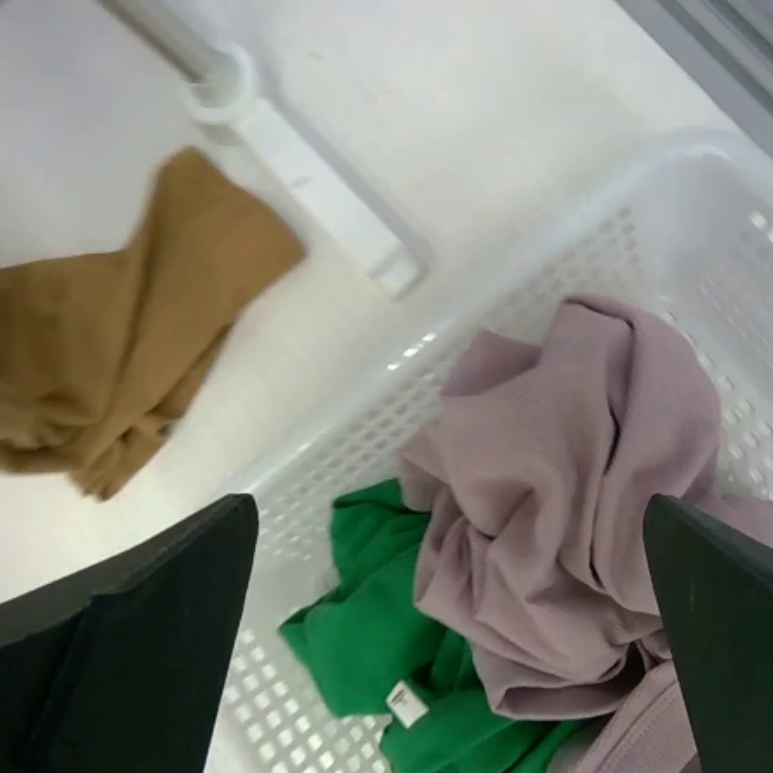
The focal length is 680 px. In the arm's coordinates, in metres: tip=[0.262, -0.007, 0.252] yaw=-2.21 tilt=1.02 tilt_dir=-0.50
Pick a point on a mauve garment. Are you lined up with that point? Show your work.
Mauve garment: pixel (544, 459)
Spot straight below the gripper: (520, 514)
Gap right in the picture: about 0.011 m
Gap up in the picture: about 0.020 m
Picture right, in the arm's axes = (cos(yaw), sin(yaw)) = (cos(-2.21), sin(-2.21)) = (-0.597, -0.803)
Picture up, in the arm's axes = (-sin(yaw), cos(yaw)) = (0.803, -0.597)
Move = gap right * picture right + gap up * picture up = 0.011 * (-0.597, -0.803) + 0.020 * (0.803, -0.597) = (0.009, -0.021) m
New position = tip + move = (0.262, -0.007) + (0.009, -0.021) = (0.271, -0.028) m
Length of the move = sqrt(0.009^2 + (-0.021)^2) = 0.023 m
Lined up (within 0.02 m)? 0.023 >= 0.02, so no
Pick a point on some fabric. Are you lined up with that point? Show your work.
Fabric: pixel (46, 365)
Spot straight below the gripper: (520, 514)
Gap right in the picture: about -0.297 m
Gap up in the picture: about 0.092 m
Picture right, in the arm's axes = (cos(yaw), sin(yaw)) = (cos(-2.21), sin(-2.21)) = (-0.597, -0.803)
Picture up, in the arm's axes = (-sin(yaw), cos(yaw)) = (0.803, -0.597)
Move = gap right * picture right + gap up * picture up = -0.297 * (-0.597, -0.803) + 0.092 * (0.803, -0.597) = (0.251, 0.184) m
New position = tip + move = (0.262, -0.007) + (0.251, 0.184) = (0.513, 0.177) m
Length of the move = sqrt(0.251^2 + 0.184^2) = 0.311 m
Lined up (within 0.02 m)? 0.311 >= 0.02, so no
